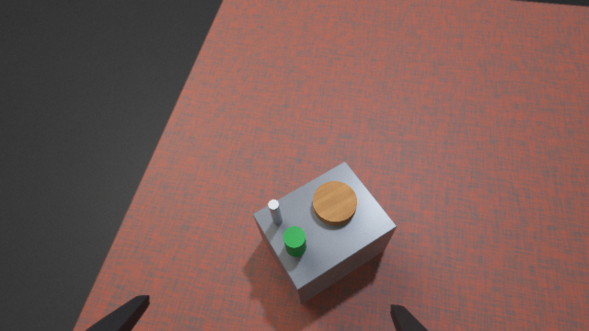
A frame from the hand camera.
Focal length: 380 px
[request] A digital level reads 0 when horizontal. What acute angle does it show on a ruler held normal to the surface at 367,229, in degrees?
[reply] 90 deg
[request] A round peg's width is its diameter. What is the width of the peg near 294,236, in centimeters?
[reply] 1.5 cm
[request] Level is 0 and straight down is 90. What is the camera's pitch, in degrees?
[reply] 61 deg
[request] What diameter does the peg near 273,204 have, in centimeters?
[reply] 0.7 cm
